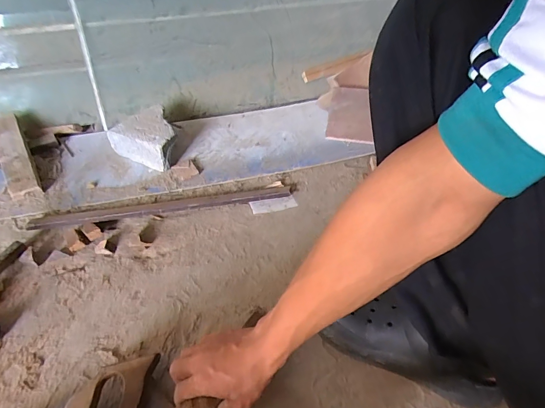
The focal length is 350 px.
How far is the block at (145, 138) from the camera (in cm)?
76.3
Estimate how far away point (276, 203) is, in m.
0.700
